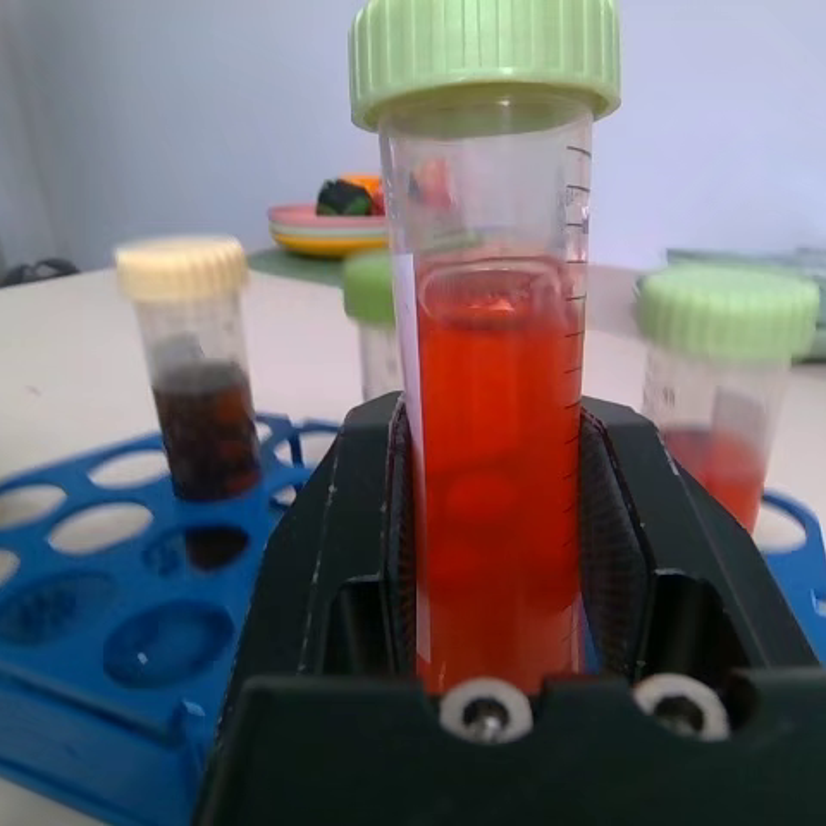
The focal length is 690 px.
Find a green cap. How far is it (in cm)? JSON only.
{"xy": [412, 47], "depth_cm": 7.1}
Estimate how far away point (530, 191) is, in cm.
7.7
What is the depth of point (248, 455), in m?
0.211
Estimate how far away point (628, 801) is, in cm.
4.9
